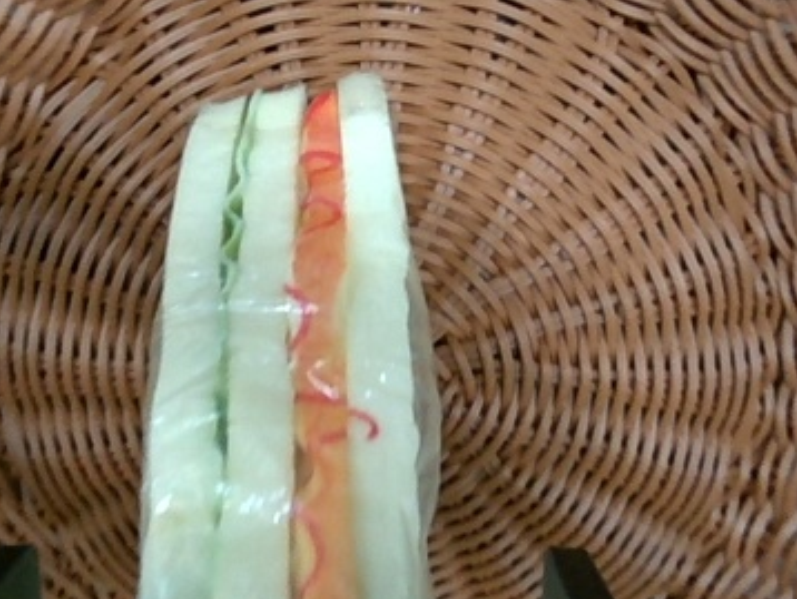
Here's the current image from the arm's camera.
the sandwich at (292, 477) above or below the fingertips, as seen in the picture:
above
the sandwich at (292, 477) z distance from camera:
149 millimeters
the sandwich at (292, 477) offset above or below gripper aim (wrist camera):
22 millimeters up
